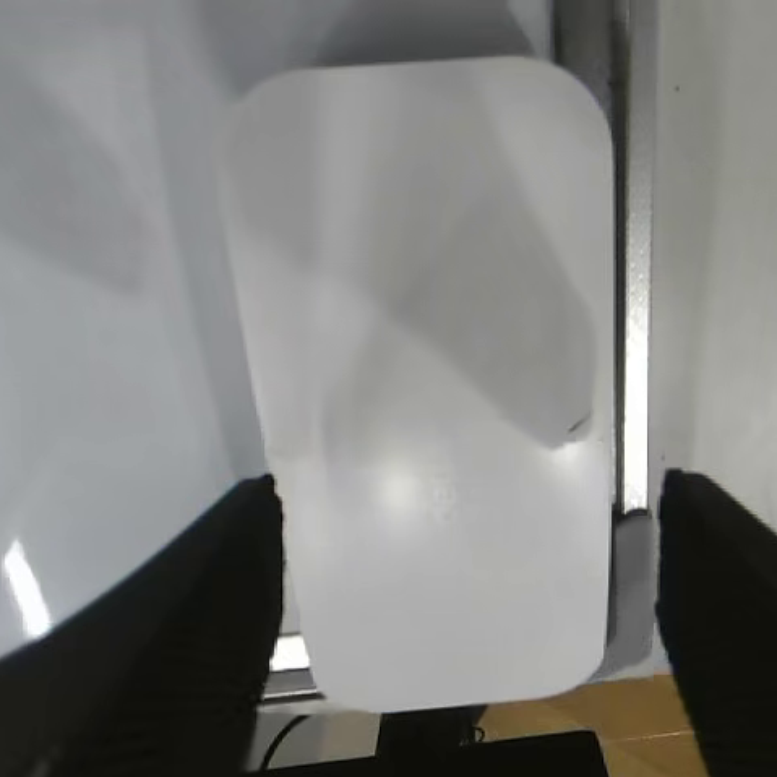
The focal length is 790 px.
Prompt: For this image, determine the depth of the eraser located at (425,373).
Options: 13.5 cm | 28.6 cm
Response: 13.5 cm

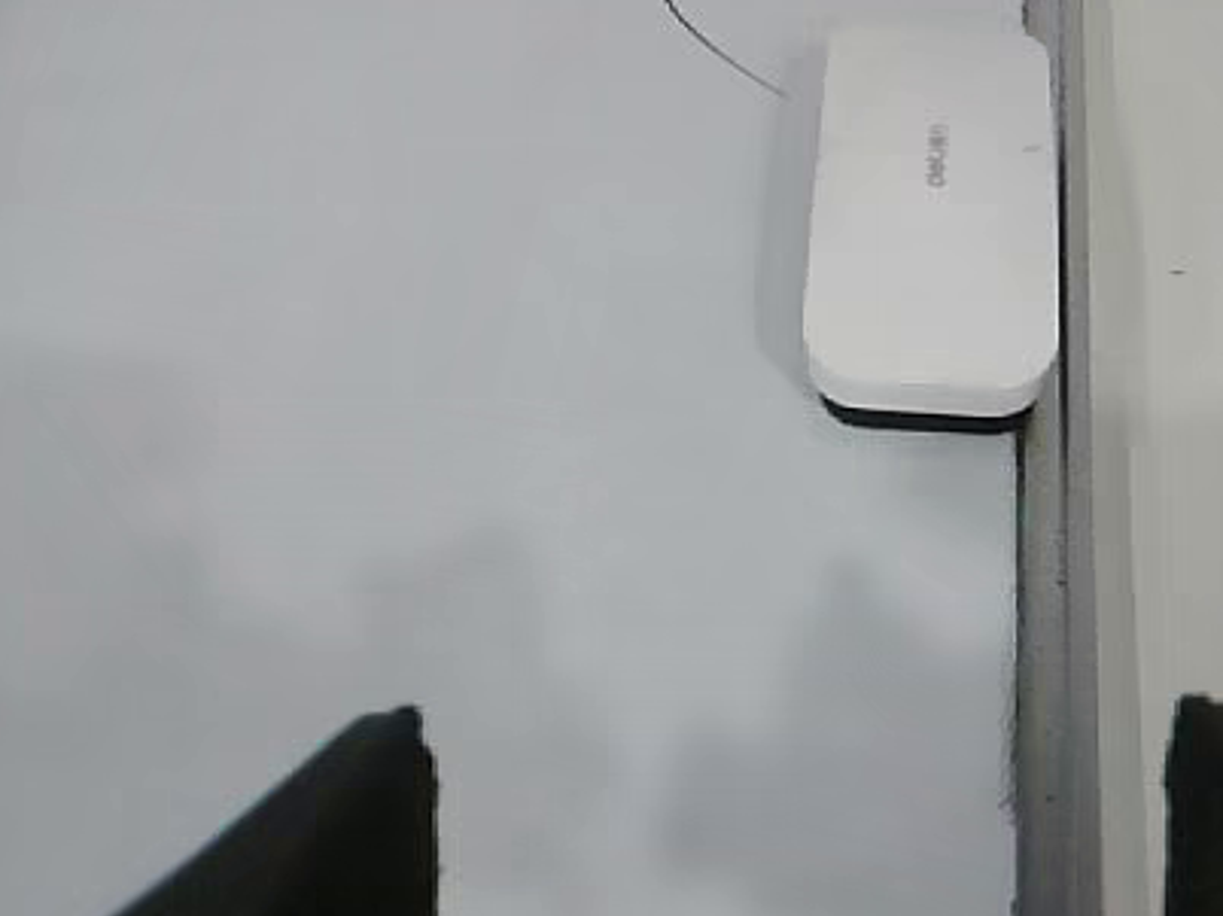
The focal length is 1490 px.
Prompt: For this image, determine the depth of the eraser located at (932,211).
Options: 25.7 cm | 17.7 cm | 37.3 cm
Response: 37.3 cm

